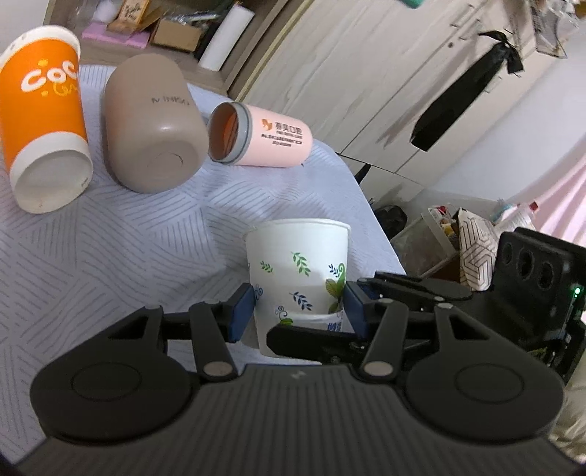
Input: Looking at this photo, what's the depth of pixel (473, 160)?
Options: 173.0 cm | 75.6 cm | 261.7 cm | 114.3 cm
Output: 114.3 cm
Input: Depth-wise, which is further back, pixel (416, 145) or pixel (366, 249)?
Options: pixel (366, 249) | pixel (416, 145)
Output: pixel (416, 145)
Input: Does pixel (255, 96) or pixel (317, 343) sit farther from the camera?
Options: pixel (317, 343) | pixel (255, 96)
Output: pixel (255, 96)
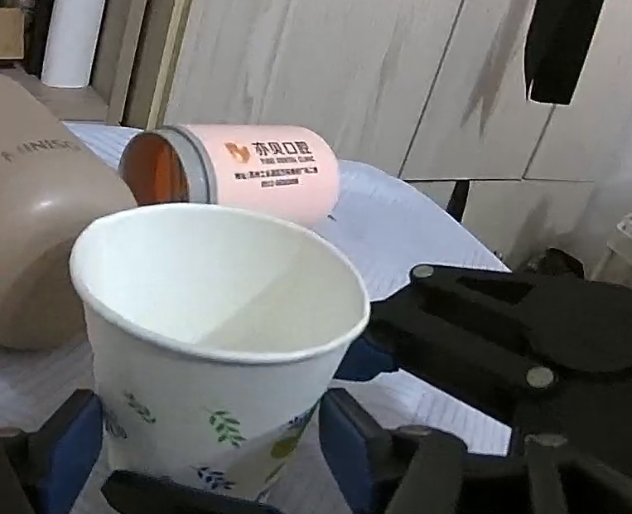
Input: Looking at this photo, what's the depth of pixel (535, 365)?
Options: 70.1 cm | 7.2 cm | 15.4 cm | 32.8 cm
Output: 15.4 cm
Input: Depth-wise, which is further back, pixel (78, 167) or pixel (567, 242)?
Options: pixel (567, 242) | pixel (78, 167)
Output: pixel (567, 242)
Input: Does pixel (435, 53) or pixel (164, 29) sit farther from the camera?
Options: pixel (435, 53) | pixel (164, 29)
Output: pixel (435, 53)
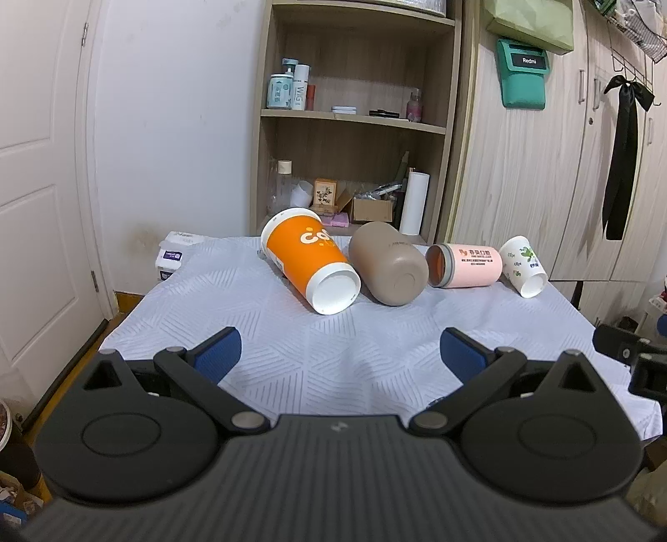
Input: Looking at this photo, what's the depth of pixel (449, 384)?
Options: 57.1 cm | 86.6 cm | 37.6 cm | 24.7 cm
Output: 24.7 cm
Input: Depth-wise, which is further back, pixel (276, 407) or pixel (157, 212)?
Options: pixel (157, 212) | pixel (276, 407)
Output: pixel (157, 212)
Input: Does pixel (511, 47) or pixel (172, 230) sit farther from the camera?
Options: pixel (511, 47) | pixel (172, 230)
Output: pixel (172, 230)
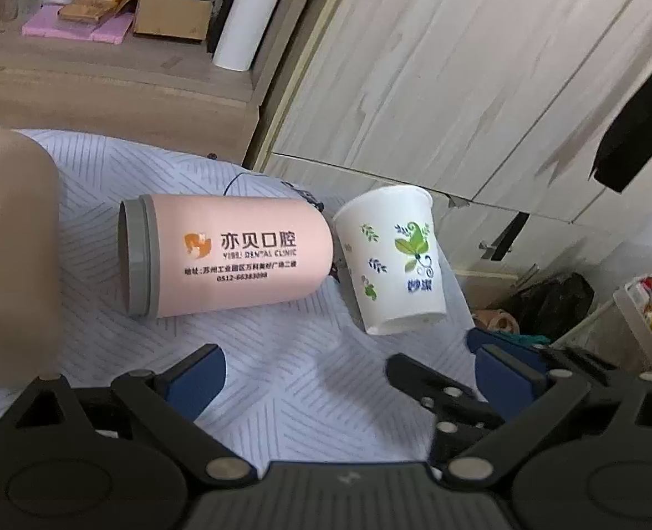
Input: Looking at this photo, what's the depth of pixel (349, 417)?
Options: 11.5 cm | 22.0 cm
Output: 22.0 cm
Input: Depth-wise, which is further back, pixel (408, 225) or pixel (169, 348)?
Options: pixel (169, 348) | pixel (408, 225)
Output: pixel (408, 225)
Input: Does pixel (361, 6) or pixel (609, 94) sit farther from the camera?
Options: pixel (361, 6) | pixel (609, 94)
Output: pixel (609, 94)
